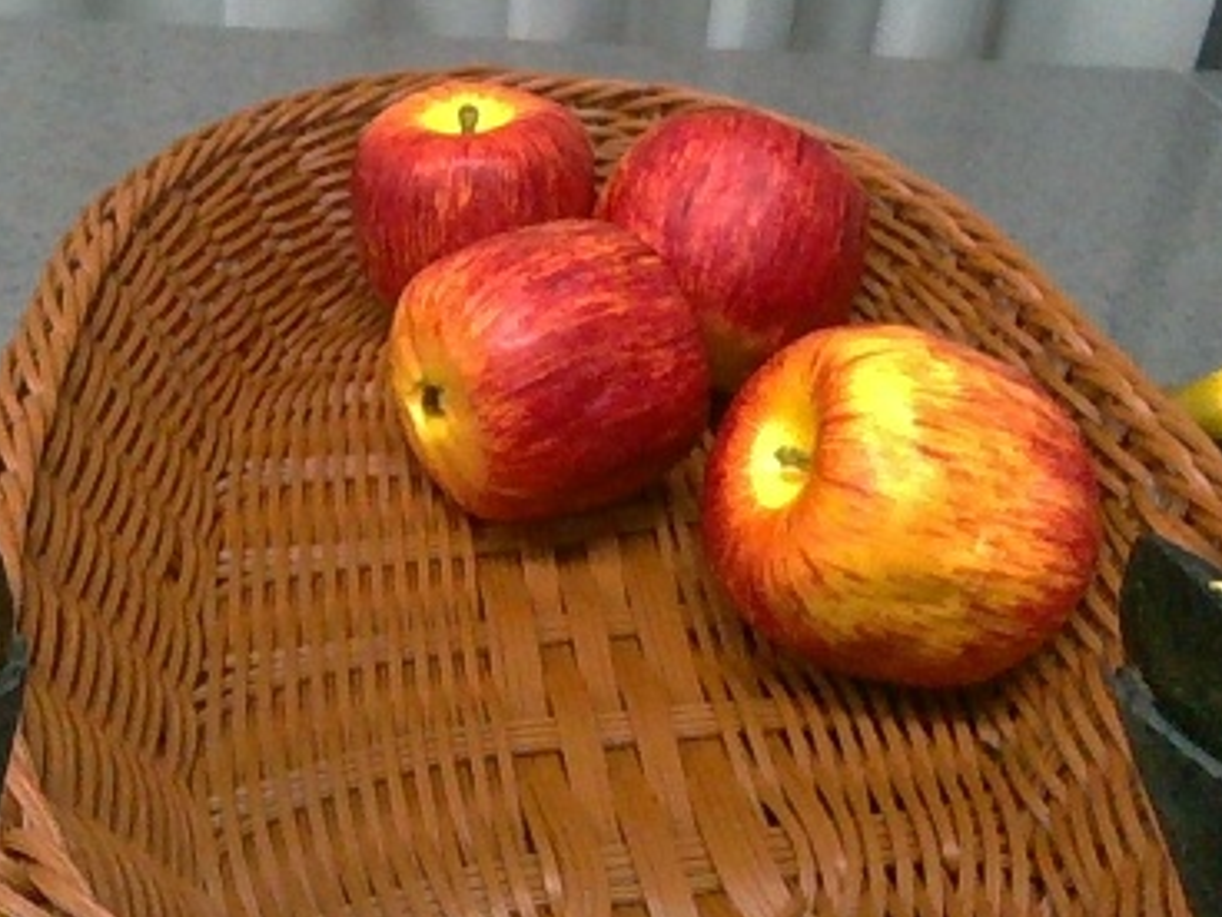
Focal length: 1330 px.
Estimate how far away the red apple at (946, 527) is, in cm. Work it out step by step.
Actual span ~ 7.2 cm
Edge pixels: (719, 436), (1086, 583)
Span in pixels = sqrt((1086 - 719)**2 + (583 - 436)**2) = 395 px
Depth = focal length * actual span / span in pixels = 1330 * 7.2 / 395 = 24.2 cm
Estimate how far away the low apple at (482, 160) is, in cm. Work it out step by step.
Actual span ~ 6.4 cm
Edge pixels: (355, 217), (576, 119)
Span in pixels = sqrt((576 - 355)**2 + (217 - 119)**2) = 242 px
Depth = focal length * actual span / span in pixels = 1330 * 6.4 / 242 = 35.2 cm
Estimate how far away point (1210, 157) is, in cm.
55.2
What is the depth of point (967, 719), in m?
0.262
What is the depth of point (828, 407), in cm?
24.9
